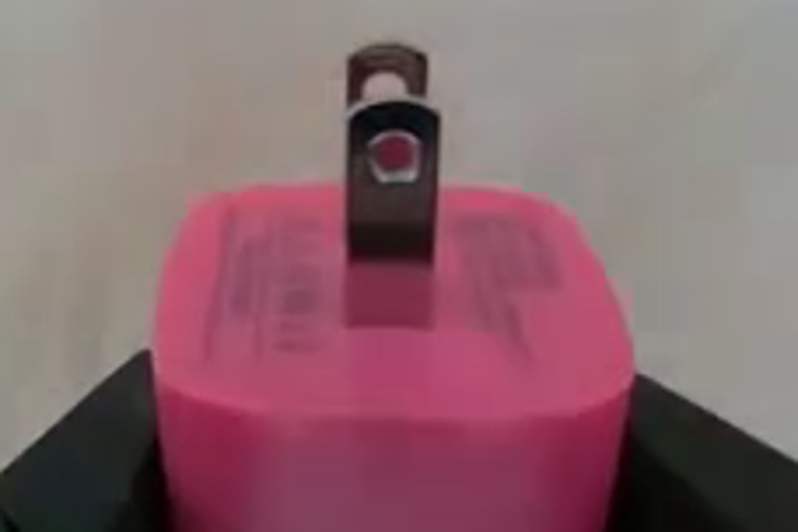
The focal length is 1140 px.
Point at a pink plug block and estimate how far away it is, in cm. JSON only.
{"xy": [393, 400], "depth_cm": 7.6}
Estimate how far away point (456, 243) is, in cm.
9.4
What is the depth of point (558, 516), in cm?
7.8
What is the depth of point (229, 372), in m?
0.079
